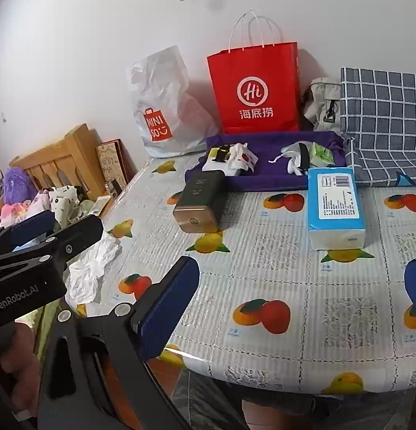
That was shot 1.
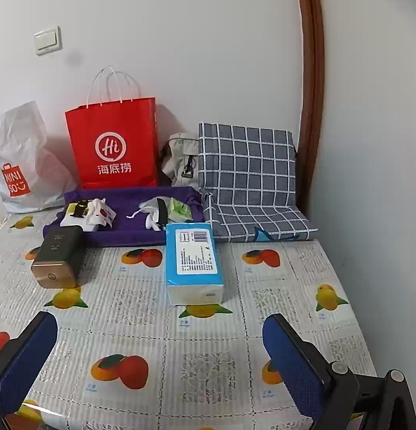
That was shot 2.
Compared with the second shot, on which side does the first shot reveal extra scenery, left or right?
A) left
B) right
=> A
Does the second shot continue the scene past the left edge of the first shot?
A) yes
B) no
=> B
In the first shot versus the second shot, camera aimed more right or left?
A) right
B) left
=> B
